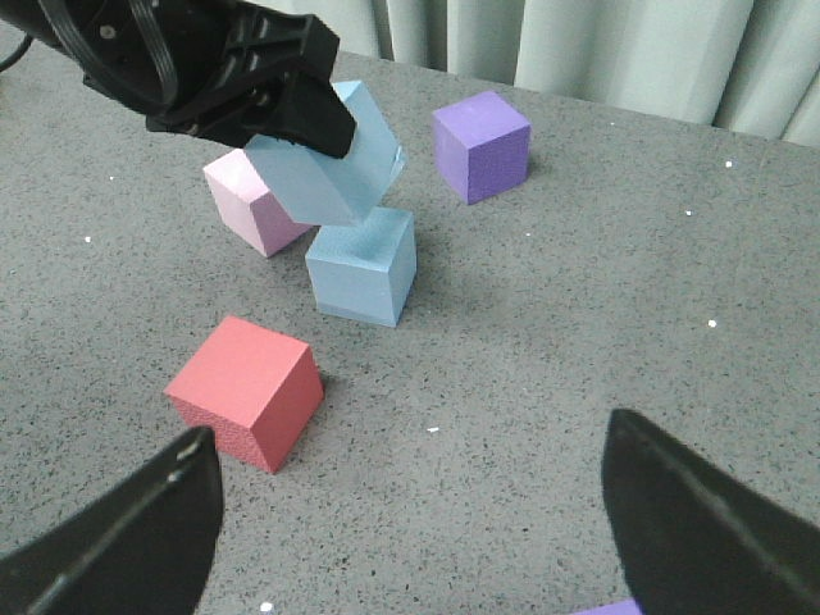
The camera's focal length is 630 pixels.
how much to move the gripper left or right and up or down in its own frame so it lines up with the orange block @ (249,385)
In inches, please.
Move 4 in to the left and 4 in down.
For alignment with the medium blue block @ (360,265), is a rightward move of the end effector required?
no
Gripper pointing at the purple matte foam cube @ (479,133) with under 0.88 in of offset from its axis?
no
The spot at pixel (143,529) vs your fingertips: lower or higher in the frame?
The spot at pixel (143,529) is lower in the frame.
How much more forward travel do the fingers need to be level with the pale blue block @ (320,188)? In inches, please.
About 10 in, forward only.
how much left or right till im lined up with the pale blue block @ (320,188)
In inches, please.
About 2 in to the left, I think.
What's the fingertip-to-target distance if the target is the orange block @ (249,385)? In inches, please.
10 in, roughly.
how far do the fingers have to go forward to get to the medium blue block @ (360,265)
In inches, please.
12 in or so.
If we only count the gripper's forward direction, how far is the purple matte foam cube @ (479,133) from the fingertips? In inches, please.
I'd say 16 in.
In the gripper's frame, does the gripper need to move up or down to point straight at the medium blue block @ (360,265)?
Shift down.
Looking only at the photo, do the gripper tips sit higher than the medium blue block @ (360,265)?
No.
